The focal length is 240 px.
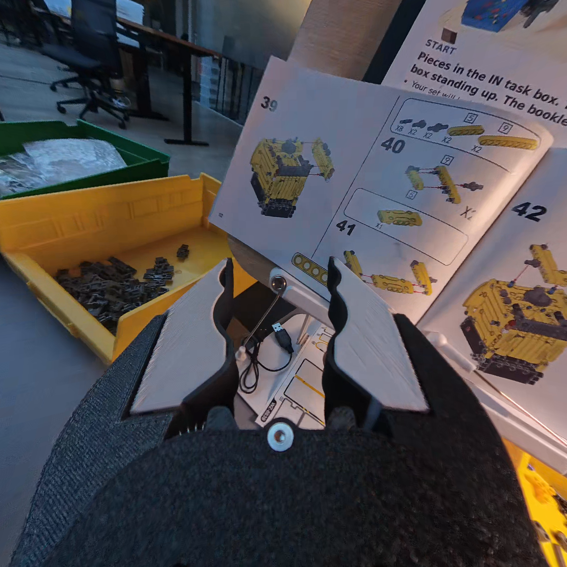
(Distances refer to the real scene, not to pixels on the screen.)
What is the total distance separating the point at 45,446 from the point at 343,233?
0.289 meters

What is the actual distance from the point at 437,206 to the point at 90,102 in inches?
151.29

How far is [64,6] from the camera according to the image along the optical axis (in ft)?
9.654

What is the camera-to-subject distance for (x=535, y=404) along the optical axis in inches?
5.19

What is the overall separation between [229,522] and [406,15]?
9.14 inches

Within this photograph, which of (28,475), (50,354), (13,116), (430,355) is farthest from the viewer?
(13,116)

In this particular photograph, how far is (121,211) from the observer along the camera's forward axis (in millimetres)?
347

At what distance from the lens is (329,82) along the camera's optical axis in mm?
156

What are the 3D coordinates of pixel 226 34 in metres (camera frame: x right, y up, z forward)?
(-1.008, 4.408, 4.220)

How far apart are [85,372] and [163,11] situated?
7.347 metres

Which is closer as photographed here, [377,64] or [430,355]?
[430,355]

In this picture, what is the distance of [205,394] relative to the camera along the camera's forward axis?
6.5 centimetres

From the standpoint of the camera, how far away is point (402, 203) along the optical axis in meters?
0.123

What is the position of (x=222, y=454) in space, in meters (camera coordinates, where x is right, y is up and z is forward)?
(-0.012, -0.035, 0.049)

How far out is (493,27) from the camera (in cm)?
12.5

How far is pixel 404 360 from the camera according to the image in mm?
73

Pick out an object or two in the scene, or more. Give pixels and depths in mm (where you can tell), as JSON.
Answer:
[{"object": "green bin", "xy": [135, 160]}, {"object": "open instruction booklet", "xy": [383, 190], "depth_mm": 129}]

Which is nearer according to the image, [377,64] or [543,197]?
[543,197]
